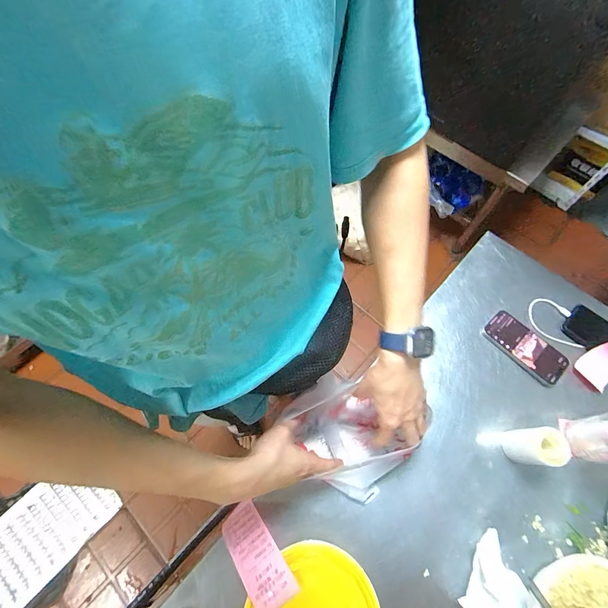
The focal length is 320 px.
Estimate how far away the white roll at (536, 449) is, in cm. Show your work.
Opposite edges: (500, 447), (570, 447)
Actual span ≈ 10.8 cm
Apparent span = 570 - 500 = 70 px
Depth = focal length * actual span / apparent span = 320 * 10.8 / 70 = 49.4 cm
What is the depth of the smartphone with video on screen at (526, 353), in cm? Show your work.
Opposite edges: (491, 318), (561, 377)
Actual span ≈ 17.1 cm
Apparent span = sqrt((561 - 491)^2 + (377 - 318)^2) = 92 px
Depth = focal length * actual span / apparent span = 320 * 17.1 / 92 = 59.5 cm
